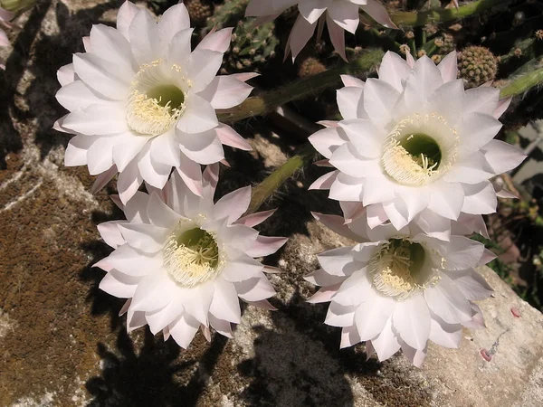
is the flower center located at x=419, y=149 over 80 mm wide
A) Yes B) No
B
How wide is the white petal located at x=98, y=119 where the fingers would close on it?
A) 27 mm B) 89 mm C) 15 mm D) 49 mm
C
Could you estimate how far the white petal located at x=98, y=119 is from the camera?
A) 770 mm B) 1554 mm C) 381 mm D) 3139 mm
C
